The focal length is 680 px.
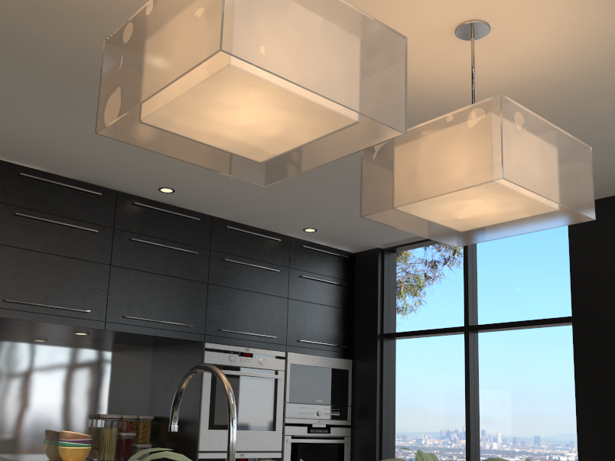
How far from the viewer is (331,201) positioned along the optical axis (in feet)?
14.3

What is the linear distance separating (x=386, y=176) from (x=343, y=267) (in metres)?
3.25

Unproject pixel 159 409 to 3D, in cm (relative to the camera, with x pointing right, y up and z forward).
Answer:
(-106, -127, 470)

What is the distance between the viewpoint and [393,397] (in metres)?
5.11

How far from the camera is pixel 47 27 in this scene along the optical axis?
8.24ft

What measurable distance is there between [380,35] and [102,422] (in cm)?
368

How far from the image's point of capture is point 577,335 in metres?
4.05

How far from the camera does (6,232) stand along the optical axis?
3.71 metres

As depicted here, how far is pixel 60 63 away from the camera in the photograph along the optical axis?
276 cm

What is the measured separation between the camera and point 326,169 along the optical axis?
3806 mm

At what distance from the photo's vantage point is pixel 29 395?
4267 mm

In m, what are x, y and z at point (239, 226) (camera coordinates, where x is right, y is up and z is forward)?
(-0.48, 0.03, 4.83)

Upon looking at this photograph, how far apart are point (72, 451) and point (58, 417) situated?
297 mm

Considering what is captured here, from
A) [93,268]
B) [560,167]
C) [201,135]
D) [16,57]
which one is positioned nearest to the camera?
[201,135]

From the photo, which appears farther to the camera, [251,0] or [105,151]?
[105,151]

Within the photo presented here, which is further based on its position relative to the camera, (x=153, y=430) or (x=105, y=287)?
(x=153, y=430)

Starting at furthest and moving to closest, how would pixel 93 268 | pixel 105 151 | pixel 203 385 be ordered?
1. pixel 203 385
2. pixel 93 268
3. pixel 105 151

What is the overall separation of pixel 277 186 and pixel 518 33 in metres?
1.92

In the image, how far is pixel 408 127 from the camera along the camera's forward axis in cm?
325

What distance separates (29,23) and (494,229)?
6.09 feet

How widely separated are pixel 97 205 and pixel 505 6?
2.69 m

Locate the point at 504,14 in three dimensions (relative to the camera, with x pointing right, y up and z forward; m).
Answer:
(0.67, 0.73, 2.38)

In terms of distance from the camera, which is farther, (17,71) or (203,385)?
(203,385)
